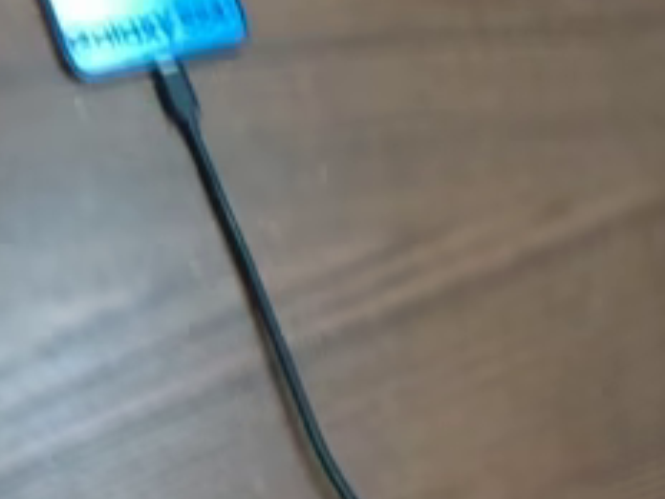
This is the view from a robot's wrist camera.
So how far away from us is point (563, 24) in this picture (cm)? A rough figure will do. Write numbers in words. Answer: forty-five centimetres
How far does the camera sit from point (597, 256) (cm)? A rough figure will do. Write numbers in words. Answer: forty-two centimetres
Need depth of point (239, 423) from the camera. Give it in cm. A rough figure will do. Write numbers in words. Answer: thirty-four centimetres
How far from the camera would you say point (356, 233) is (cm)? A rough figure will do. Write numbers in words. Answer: thirty-eight centimetres
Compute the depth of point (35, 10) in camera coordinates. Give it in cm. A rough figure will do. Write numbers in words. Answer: thirty-five centimetres
